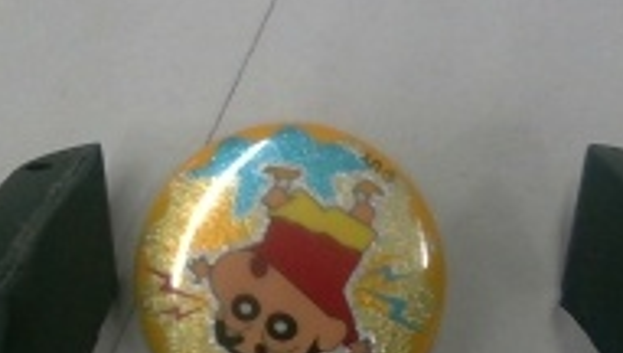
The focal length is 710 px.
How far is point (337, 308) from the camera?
96 mm

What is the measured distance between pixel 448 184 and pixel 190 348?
0.148 feet

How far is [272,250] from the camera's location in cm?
9.7

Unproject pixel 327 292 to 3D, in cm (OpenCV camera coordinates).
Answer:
(0.2, 1.6, 9.7)

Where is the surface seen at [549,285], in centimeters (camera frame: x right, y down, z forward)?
(3.6, 1.7, 10.6)

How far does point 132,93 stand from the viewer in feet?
0.349

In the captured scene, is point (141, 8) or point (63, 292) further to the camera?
point (141, 8)

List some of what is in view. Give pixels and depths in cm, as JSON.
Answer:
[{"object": "round yellow badge", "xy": [291, 279], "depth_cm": 9.7}]

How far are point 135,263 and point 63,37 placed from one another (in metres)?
0.036

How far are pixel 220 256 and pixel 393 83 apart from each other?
0.038 metres

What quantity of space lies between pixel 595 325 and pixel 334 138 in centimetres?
4.3

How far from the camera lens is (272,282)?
0.096 m

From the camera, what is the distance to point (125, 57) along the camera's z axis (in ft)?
0.352

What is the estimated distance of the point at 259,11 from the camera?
111 mm

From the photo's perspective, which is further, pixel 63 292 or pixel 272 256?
pixel 272 256

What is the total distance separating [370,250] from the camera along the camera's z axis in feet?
0.325

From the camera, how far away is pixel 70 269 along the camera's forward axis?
3.07 inches
